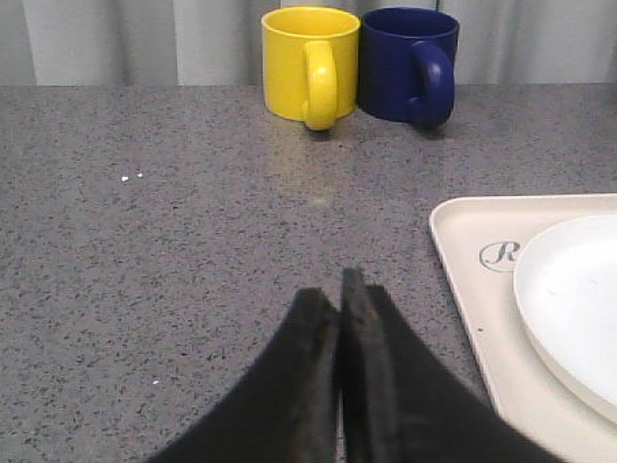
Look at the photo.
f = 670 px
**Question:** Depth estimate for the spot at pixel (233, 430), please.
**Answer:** approximately 75 mm

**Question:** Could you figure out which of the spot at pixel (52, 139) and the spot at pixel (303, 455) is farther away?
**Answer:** the spot at pixel (52, 139)

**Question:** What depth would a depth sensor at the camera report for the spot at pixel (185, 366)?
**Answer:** approximately 353 mm

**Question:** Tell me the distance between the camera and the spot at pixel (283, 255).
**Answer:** approximately 431 mm

